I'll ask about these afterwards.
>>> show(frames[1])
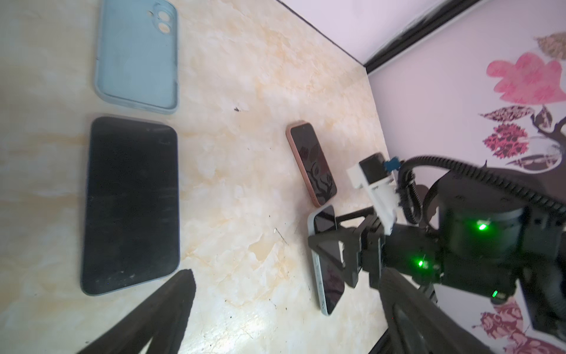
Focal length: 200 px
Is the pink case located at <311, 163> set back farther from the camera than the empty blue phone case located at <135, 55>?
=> Yes.
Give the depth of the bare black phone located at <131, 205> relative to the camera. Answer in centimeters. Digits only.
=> 18.6
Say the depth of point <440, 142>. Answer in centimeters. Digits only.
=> 63.4
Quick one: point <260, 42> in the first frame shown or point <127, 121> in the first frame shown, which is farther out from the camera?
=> point <260, 42> in the first frame shown
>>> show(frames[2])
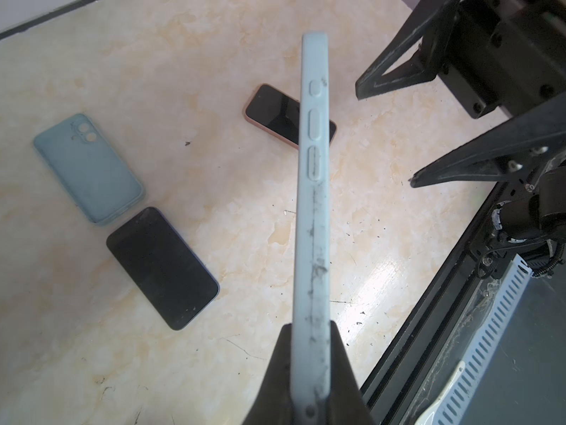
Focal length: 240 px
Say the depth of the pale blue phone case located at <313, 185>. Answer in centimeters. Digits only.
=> 7.5
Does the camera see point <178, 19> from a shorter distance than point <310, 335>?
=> No.
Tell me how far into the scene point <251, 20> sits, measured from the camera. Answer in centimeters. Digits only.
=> 44.6
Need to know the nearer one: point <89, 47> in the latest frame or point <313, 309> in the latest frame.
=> point <313, 309> in the latest frame
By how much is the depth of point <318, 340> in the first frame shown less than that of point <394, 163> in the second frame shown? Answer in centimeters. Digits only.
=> 10.8
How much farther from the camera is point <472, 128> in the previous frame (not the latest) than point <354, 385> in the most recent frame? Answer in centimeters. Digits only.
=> 51.6
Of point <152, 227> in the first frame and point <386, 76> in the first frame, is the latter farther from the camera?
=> Yes.
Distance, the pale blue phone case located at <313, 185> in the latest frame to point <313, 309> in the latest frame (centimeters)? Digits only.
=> 3.5
